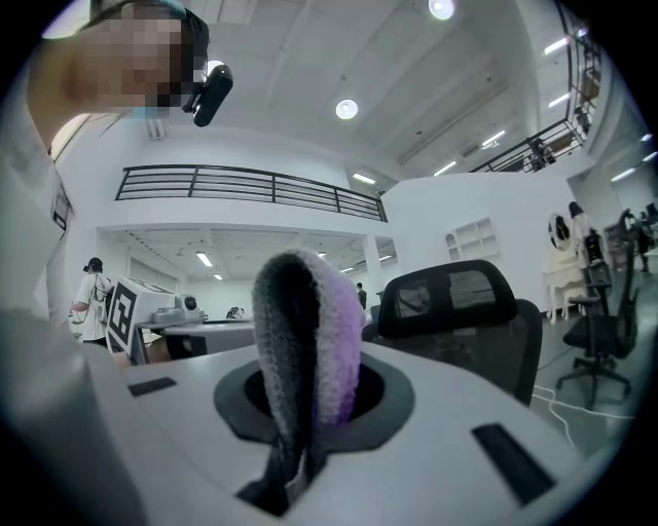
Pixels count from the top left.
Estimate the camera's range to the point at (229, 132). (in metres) ~2.442 m
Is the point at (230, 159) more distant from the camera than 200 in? No
